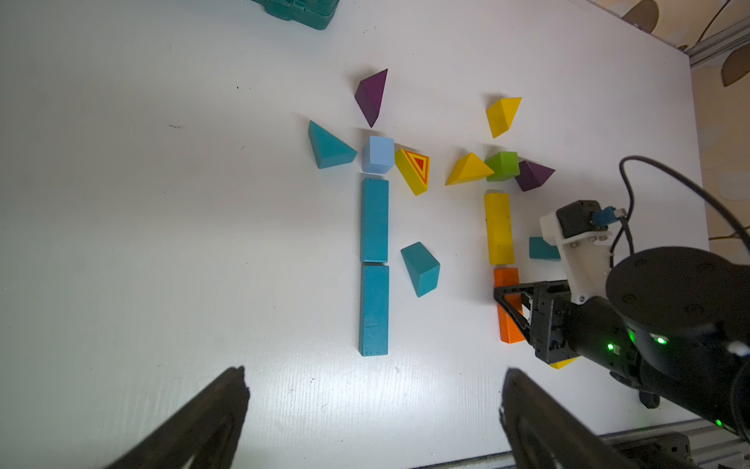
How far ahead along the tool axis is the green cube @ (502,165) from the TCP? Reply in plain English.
28.3 centimeters.
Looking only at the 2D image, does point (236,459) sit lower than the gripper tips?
Yes.
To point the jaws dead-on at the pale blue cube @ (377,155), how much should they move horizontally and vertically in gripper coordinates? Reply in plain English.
It's 0.4 centimeters to the right and 3.0 centimeters up.
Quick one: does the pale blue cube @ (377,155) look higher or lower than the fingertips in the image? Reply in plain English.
In the image, the pale blue cube @ (377,155) appears higher than the fingertips.
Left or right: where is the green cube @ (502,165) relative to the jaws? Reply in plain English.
Right.
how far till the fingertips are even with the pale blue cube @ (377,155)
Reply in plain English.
Approximately 23.1 centimeters.
